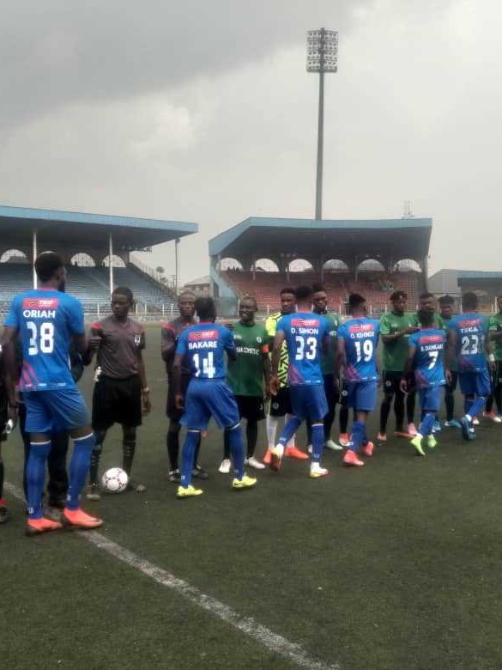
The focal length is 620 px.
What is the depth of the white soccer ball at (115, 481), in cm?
584.8
